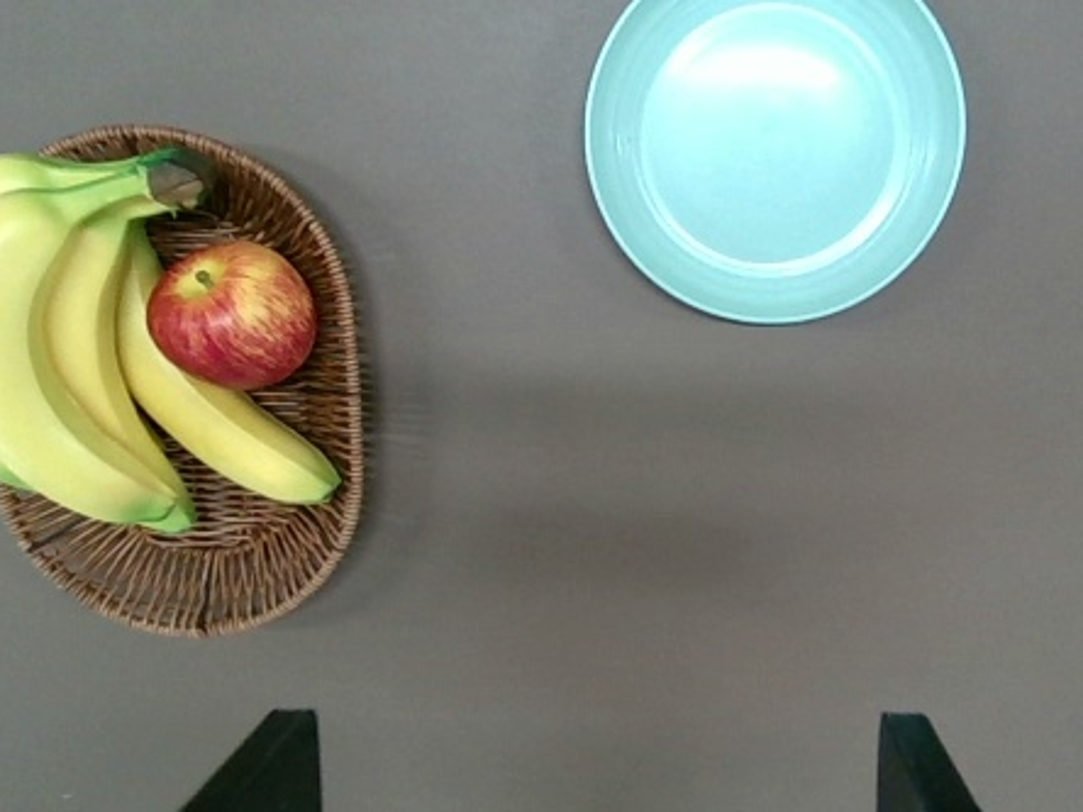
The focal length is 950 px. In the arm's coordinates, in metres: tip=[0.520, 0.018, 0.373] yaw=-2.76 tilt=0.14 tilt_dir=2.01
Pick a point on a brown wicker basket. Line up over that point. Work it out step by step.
Brown wicker basket: pixel (254, 554)
Going straight down, the gripper lands at: (636, 333)
Gap right in the picture ≈ -0.224 m
Gap up in the picture ≈ -0.123 m
Picture right, in the arm's axes = (cos(yaw), sin(yaw)) = (cos(-2.76), sin(-2.76)) = (-0.928, -0.372)
Picture up, in the arm's axes = (-sin(yaw), cos(yaw)) = (0.372, -0.928)
Move = gap right × picture right + gap up × picture up = -0.224 × (-0.928, -0.372) + (-0.123) × (0.372, -0.928) = (0.162, 0.197) m
Target = tip + move = (0.520, 0.018) + (0.162, 0.197) = (0.682, 0.215) m
Distance to move = √(0.162² + 0.197²) = 0.255 m
Lined up before the move (within 0.02 m)? 0.255 ≥ 0.02, so no
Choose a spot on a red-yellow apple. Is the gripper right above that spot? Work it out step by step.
Red-yellow apple: pixel (232, 315)
Going straight down, the gripper lands at: (636, 333)
Gap right in the picture ≈ -0.194 m
Gap up in the picture ≈ 0.026 m
Picture right, in the arm's axes = (cos(yaw), sin(yaw)) = (cos(-2.76), sin(-2.76)) = (-0.928, -0.372)
Picture up, in the arm's axes = (-sin(yaw), cos(yaw)) = (0.372, -0.928)
Move = gap right × picture right + gap up × picture up = -0.194 × (-0.928, -0.372) + 0.026 × (0.372, -0.928) = (0.190, 0.048) m
Target = tip + move = (0.520, 0.018) + (0.190, 0.048) = (0.710, 0.066) m
Distance to move = √(0.190² + 0.048²) = 0.196 m
Lined up (within 0.02 m)? 0.196 ≥ 0.02, so no
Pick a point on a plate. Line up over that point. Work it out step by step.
Plate: pixel (776, 120)
Going straight down, the gripper lands at: (636, 333)
Gap right in the picture ≈ 0.078 m
Gap up in the picture ≈ 0.113 m
Picture right, in the arm's axes = (cos(yaw), sin(yaw)) = (cos(-2.76), sin(-2.76)) = (-0.928, -0.372)
Picture up, in the arm's axes = (-sin(yaw), cos(yaw)) = (0.372, -0.928)
Move = gap right × picture right + gap up × picture up = 0.078 × (-0.928, -0.372) + 0.113 × (0.372, -0.928) = (-0.030, -0.134) m
Target = tip + move = (0.520, 0.018) + (-0.030, -0.134) = (0.490, -0.116) m
Distance to move = √((-0.030)² + (-0.134)²) = 0.137 m
Lined up before the move (within 0.02 m)? 0.137 ≥ 0.02, so no
